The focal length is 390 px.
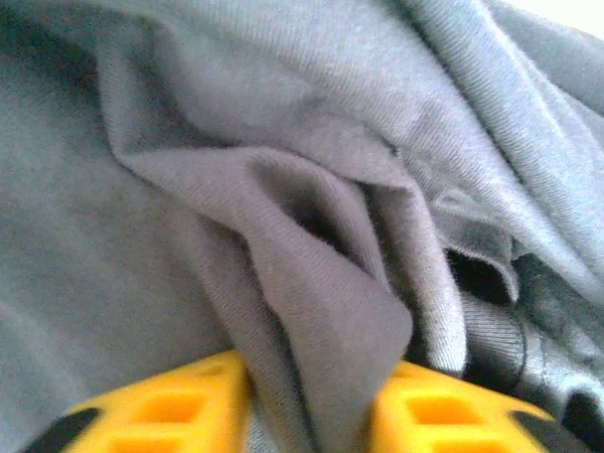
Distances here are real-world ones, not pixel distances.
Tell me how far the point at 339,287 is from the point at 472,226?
0.133 feet

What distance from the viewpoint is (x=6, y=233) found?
0.081 metres

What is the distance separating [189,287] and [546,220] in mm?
77

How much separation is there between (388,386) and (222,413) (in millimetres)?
30

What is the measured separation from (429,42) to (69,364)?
0.329 feet

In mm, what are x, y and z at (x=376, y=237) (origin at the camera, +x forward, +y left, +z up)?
(83, -16, -2)

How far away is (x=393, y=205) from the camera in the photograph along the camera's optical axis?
0.267ft

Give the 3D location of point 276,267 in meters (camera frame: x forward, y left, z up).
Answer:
(0.071, 0.005, -0.007)

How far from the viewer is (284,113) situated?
7.9cm

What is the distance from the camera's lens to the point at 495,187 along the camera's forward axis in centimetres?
7.8

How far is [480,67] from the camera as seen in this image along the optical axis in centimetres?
7.1

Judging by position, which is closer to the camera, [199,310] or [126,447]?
[126,447]

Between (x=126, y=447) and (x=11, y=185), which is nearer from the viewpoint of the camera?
(x=126, y=447)

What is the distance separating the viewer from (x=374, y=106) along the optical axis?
0.237 feet

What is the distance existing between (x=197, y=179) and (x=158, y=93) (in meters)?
0.022

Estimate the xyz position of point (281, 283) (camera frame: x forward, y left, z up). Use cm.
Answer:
(7.1, 0.4, -1.0)

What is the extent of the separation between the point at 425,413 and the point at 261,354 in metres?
0.032

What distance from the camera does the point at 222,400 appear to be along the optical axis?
67 millimetres

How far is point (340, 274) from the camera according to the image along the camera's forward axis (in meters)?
0.074

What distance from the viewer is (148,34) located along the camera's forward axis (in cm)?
7.6
